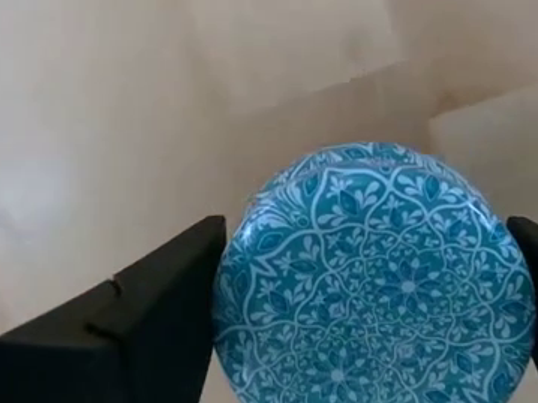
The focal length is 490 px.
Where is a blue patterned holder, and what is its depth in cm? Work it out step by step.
Location: (373, 312)
Edge pixels: (215, 286), (531, 286)
Size in the image = 531 - 215 = 316 px
Physical size ~ 5.5 cm
Depth = focal length * physical size / size in the image = 490 * 5.5 / 316 = 8.5 cm
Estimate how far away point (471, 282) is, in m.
0.08
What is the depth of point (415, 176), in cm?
8.2
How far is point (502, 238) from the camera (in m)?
0.08
